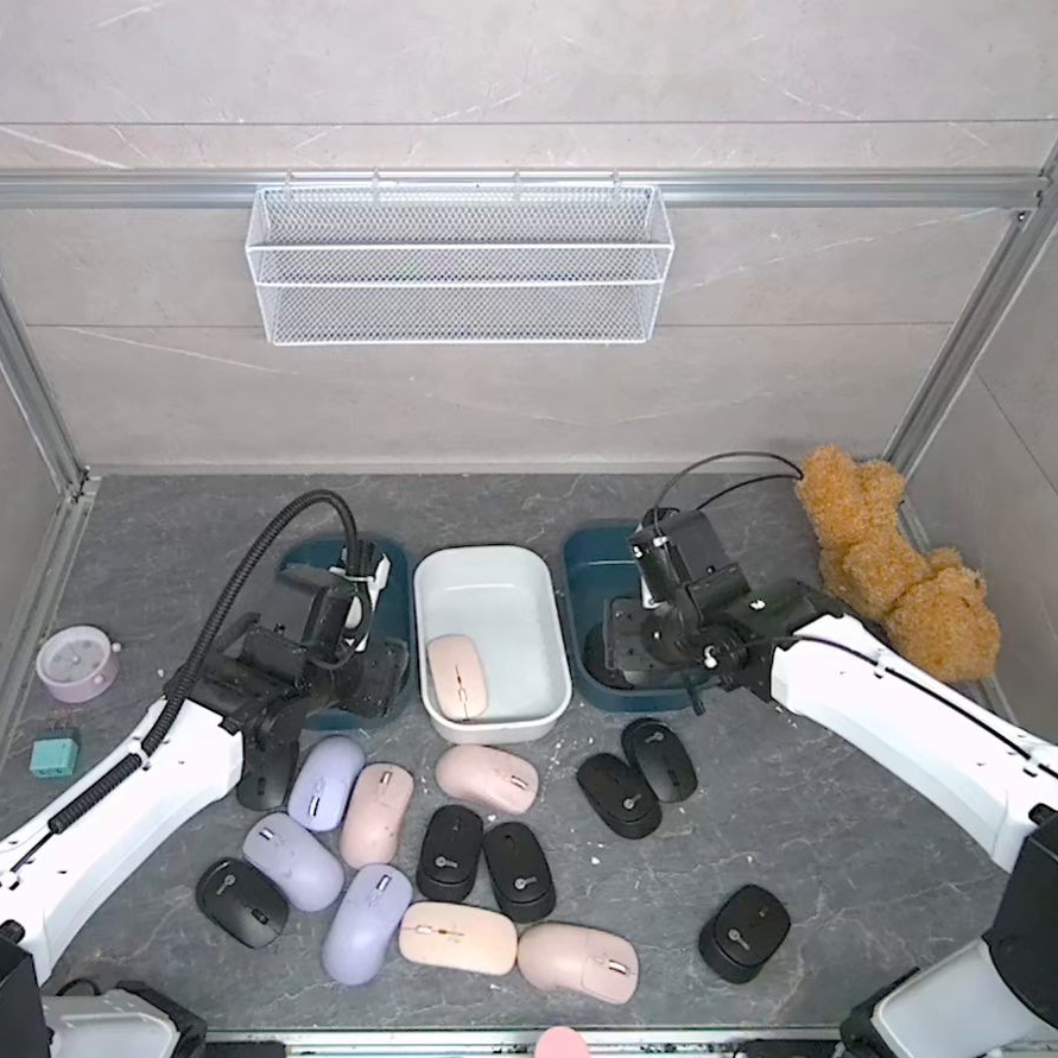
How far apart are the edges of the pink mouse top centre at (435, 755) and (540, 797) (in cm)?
12.1
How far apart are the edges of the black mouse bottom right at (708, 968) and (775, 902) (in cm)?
9.4
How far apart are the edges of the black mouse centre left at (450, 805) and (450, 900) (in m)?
0.09
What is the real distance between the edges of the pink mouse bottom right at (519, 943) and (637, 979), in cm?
11.0
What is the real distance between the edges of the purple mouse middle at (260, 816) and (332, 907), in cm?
11.4
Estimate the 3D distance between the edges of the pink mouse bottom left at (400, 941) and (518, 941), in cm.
11.2
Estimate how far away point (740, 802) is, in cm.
92.6
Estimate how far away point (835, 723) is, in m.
0.56
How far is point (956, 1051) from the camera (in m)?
0.59
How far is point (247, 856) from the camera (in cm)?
86.8
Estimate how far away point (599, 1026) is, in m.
0.79
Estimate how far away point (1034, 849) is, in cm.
43.5
